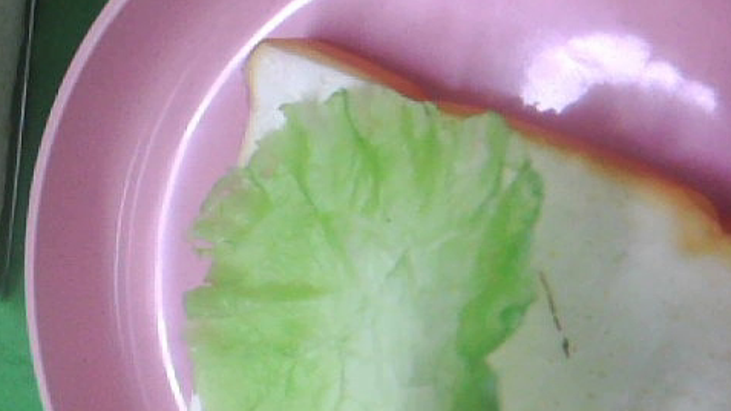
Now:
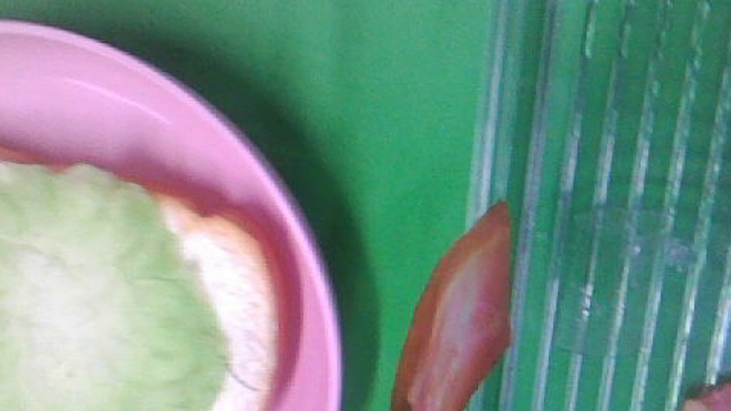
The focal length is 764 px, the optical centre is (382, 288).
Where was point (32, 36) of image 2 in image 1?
out of view
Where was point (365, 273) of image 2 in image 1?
out of view
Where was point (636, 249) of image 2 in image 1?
out of view
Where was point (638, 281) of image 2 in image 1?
out of view
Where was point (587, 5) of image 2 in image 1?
out of view
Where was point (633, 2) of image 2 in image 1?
out of view
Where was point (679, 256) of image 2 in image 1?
out of view
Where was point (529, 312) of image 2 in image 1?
out of view
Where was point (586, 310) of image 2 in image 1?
out of view
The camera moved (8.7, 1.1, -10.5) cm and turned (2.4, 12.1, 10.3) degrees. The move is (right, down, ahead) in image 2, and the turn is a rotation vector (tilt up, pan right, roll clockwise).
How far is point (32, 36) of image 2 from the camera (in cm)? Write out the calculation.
Match in image 1: out of view, so can't triangulate
Depth: about 23.5 cm
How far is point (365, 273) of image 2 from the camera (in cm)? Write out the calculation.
Match in image 1: out of view, so can't triangulate
Depth: about 26.9 cm
